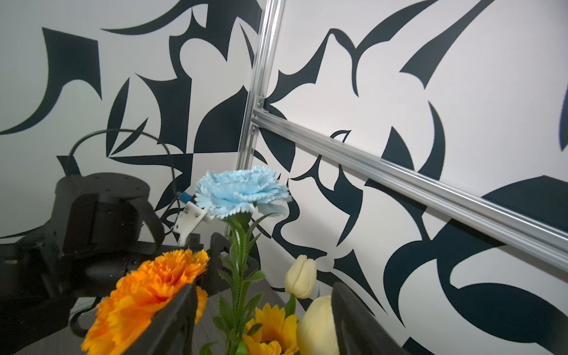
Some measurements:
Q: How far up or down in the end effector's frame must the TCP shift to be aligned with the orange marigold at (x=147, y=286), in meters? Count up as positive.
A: -0.025
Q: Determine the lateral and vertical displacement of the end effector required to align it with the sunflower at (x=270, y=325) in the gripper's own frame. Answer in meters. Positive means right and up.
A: -0.004, -0.130
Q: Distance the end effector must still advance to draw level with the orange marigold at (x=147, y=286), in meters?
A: 0.021
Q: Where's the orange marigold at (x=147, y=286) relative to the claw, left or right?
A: left
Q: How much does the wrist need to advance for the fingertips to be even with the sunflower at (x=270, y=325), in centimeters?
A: 5.8
